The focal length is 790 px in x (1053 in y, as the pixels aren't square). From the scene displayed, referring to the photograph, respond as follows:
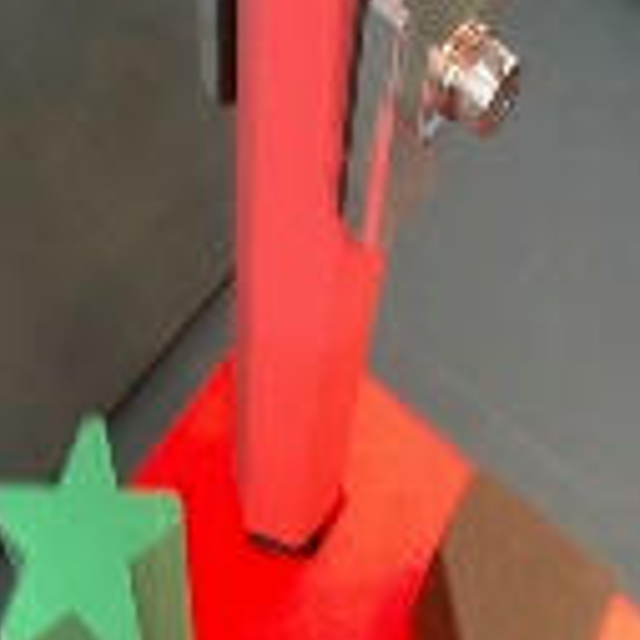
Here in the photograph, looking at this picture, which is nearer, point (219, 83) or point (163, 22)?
point (219, 83)

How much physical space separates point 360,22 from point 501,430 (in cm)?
23.2

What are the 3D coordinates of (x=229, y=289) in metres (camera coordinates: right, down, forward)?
(-0.040, -0.010, 0.349)

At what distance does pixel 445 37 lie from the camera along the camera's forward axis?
11.3cm

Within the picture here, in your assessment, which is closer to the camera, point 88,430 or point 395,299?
point 88,430

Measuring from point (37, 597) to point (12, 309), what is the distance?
168mm

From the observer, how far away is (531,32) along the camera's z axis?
1.464 feet

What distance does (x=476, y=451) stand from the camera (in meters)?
0.327

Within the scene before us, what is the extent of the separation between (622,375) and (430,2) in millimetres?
268

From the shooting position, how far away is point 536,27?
17.68 inches

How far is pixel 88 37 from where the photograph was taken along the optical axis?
29.6 centimetres

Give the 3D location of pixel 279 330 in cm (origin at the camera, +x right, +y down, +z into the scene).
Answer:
(-0.9, 0.2, 17.6)

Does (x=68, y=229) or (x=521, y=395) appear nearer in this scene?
(x=68, y=229)

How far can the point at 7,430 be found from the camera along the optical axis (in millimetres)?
282

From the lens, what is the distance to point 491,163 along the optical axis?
1.308 feet

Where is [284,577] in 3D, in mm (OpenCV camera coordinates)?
(-11, 59, 243)

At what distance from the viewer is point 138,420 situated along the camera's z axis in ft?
1.040

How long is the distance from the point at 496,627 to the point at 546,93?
28.6 cm

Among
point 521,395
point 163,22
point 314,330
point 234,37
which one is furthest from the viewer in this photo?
point 521,395

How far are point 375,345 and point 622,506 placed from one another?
0.109m

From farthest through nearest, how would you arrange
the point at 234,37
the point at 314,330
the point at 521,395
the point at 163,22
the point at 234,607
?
the point at 521,395 → the point at 163,22 → the point at 234,607 → the point at 314,330 → the point at 234,37

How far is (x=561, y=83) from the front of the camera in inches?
16.91

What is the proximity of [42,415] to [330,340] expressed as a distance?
16.1 cm
